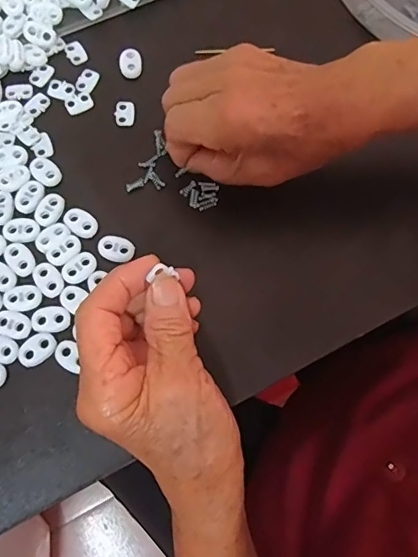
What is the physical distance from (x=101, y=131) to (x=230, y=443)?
21.5 centimetres

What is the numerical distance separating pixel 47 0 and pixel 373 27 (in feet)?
0.786

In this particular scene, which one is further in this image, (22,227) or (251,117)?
(22,227)

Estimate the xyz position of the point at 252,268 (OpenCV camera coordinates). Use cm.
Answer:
(2.7, -0.7, 30.2)

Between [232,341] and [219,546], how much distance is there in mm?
106

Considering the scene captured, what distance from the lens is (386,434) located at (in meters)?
0.332

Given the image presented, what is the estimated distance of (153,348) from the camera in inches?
9.00

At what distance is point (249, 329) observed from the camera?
0.954ft

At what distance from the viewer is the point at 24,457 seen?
0.846 ft

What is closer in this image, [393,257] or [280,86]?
[280,86]

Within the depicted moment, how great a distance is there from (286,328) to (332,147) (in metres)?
0.107

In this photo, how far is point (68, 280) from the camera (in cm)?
28.2

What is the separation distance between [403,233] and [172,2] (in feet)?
0.793

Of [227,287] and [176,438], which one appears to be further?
[227,287]

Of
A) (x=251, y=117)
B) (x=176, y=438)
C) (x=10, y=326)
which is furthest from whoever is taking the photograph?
(x=10, y=326)

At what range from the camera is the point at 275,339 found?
0.949 ft

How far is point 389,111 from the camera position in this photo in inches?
9.75

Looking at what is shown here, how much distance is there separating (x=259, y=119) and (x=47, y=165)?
144mm

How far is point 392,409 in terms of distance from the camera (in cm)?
34.6

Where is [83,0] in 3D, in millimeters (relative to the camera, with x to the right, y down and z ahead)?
(-90, -200, 326)

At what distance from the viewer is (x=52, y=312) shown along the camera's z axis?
0.907ft

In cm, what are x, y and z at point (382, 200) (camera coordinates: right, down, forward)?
(11.9, -5.4, 33.8)

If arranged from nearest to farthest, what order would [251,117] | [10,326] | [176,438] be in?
[176,438] → [251,117] → [10,326]
